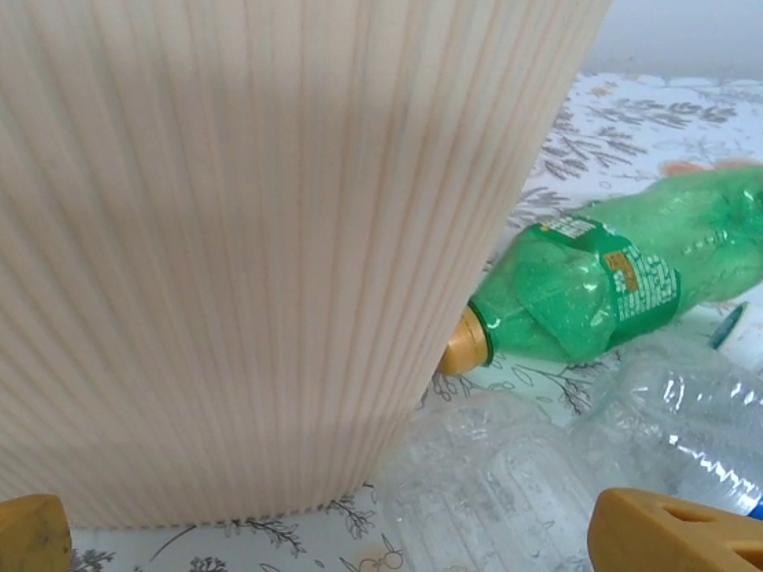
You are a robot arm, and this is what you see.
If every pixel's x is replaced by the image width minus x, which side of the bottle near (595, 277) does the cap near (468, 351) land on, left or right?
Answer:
right
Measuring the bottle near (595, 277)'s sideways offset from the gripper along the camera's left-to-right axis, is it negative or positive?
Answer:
positive
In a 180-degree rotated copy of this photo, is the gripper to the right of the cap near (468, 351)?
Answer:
yes
